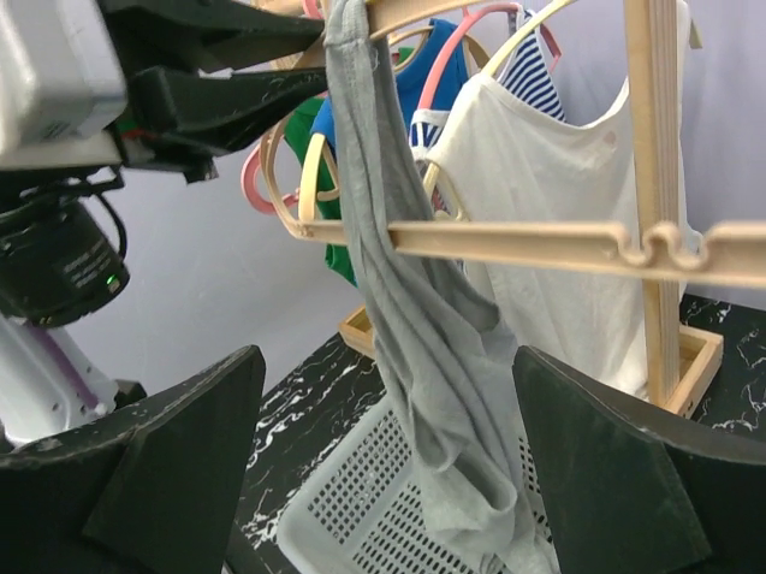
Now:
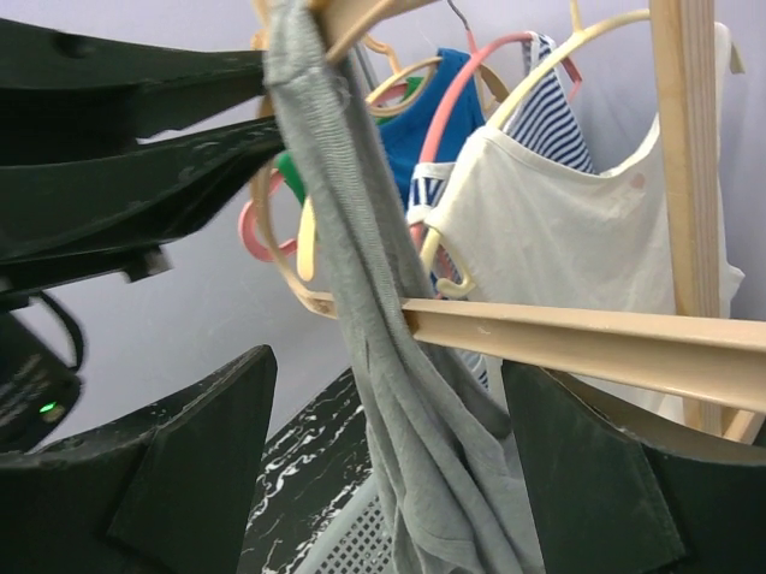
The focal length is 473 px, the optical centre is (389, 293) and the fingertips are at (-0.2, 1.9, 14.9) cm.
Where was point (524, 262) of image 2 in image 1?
[511, 202]
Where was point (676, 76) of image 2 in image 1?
[643, 33]
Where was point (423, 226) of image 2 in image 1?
[422, 164]
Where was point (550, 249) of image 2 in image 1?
[533, 193]
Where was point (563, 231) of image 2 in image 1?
[545, 177]
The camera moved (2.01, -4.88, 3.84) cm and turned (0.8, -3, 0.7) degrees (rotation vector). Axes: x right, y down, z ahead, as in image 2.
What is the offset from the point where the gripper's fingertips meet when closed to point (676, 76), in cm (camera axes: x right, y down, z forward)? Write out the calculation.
Match in image 1: (643, 33)
Lens distortion: small
With the camera's turn undone = (643, 33) rotated by (-0.8, 3, -0.7) degrees = (670, 31)
Disparity in y = 31 - 76 = -45 px
Pixels from centre = 31 - 293 = -262 px
Depth = (focal length * move down - pixels from centre * move ahead) / disparity = (473 * (-4.88) - (-262) * 3.84) / (-45) = (-2308.24 - (-1006.08)) / (-45) = -1302.16 / (-45) = 28.9 cm
Right of the camera ~ 17.8 cm
Down from the camera ~ -13.5 cm
Offset = (right, down, depth) - fingertips = (17.8, -13.5, 28.9) - (-0.2, 1.9, 14.9) = (18.0, -15.4, 14.0) cm
Between the fingers? no
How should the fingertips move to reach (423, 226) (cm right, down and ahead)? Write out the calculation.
Match in image 1: (422, 164)
Lens distortion: small
With the camera's turn undone = (422, 164) rotated by (-0.8, 3, -0.7) degrees = (445, 170)
Disparity in y = 170 - 226 = -56 px
Pixels from centre = 170 - 293 = -123 px
Depth = (focal length * move down - pixels from centre * move ahead) / disparity = (473 * (-4.88) - (-123) * 3.84) / (-56) = (-2308.24 - (-472.32)) / (-56) = -1835.92 / (-56) = 32.8 cm
Right of the camera = (x - centre x) * depth / focal length = (423 - 389) * 32.8 / 473 = 2.4 cm
Down from the camera = (y - centre y) * depth / focal length = (226 - 293) * 32.8 / 473 = -4.6 cm
Offset = (right, down, depth) - fingertips = (2.4, -4.6, 32.8) - (-0.2, 1.9, 14.9) = (2.6, -6.5, 17.9) cm
Between the fingers? no
